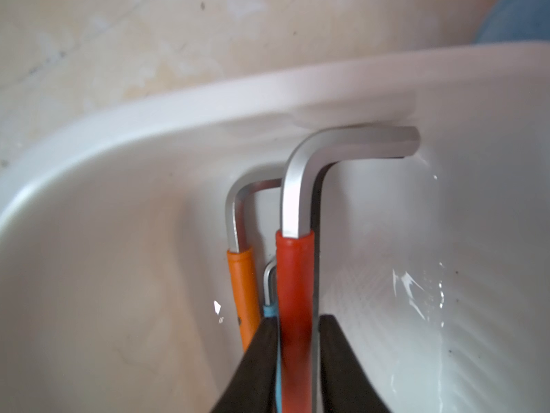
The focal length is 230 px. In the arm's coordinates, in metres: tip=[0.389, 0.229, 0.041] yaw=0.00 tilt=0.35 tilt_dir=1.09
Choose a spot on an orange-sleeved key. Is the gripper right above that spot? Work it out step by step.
Orange-sleeved key: at (243, 285)
Going straight down, the gripper lands at: (305, 338)
Gap right in the picture ≈ -0.024 m
Gap up in the picture ≈ 0.019 m
Picture right, in the arm's axes = (cos(yaw), sin(yaw)) = (cos(0.00), sin(0.00)) = (1.000, 0.000)
Picture up, in the arm's axes = (-sin(yaw), cos(yaw)) = (0.000, 1.000)
Move = gap right × picture right + gap up × picture up = -0.024 × (1.000, 0.000) + 0.019 × (0.000, 1.000) = (-0.024, 0.019) m
Goal = tip + move = (0.389, 0.229) + (-0.024, 0.019) = (0.365, 0.248) m
Length of the move = √((-0.024)² + 0.019²) = 0.031 m
Lined up (within 0.02 m)? 0.031 ≥ 0.02, so no
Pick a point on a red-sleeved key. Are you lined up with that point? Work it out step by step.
Red-sleeved key: at (293, 285)
Going straight down, the gripper lands at: (305, 338)
Gap right in the picture ≈ -0.007 m
Gap up in the picture ≈ 0.027 m
Picture right, in the arm's axes = (cos(yaw), sin(yaw)) = (cos(0.00), sin(0.00)) = (1.000, 0.000)
Picture up, in the arm's axes = (-sin(yaw), cos(yaw)) = (0.000, 1.000)
Move = gap right × picture right + gap up × picture up = -0.007 × (1.000, 0.000) + 0.027 × (0.000, 1.000) = (-0.007, 0.027) m
Goal = tip + move = (0.389, 0.229) + (-0.007, 0.027) = (0.382, 0.256) m
Length of the move = √((-0.007)² + 0.027²) = 0.028 m
Lined up (within 0.02 m)? 0.028 ≥ 0.02, so no
